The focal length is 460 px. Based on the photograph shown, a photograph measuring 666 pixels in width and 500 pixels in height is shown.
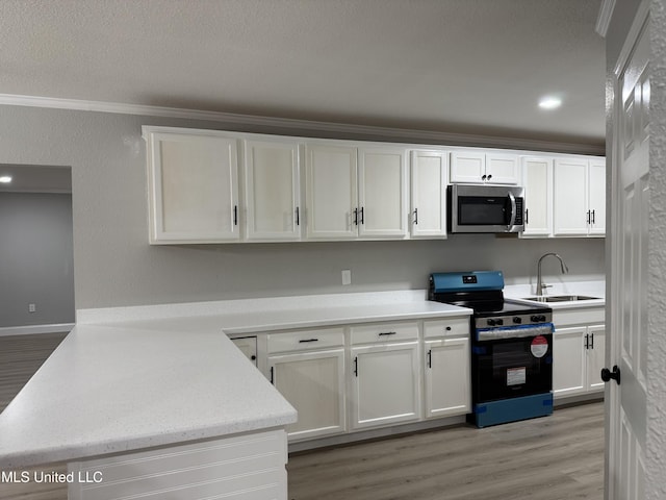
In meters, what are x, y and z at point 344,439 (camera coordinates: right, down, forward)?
(0.08, 1.33, 3.23)

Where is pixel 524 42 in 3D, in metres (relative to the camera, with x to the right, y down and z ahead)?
(0.92, -0.99, 2.19)

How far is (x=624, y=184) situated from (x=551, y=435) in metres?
2.47

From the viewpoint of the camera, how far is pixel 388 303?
3844mm

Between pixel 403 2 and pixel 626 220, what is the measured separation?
3.80 ft

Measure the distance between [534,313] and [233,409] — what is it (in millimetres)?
2942

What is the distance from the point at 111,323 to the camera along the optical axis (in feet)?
10.1

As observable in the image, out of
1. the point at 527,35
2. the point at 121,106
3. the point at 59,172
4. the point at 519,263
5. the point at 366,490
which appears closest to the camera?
the point at 527,35

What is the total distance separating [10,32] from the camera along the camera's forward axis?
2.01m

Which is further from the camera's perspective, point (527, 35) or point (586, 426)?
point (586, 426)

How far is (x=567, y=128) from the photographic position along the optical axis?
3.91 metres

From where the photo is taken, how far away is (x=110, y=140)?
311 cm

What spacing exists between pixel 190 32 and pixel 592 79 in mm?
2268

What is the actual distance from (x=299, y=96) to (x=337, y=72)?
48 cm

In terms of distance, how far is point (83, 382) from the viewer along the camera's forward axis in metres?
1.70

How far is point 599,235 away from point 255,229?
3248 millimetres

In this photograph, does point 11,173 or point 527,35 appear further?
point 11,173

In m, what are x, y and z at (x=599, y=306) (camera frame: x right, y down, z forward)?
(2.29, 0.49, 3.93)

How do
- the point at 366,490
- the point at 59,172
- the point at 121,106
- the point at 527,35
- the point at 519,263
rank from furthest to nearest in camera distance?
the point at 59,172
the point at 519,263
the point at 121,106
the point at 366,490
the point at 527,35

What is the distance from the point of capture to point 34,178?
20.3 ft

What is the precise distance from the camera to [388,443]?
10.6 feet

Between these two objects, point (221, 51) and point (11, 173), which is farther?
point (11, 173)

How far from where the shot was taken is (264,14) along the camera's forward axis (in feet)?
6.18
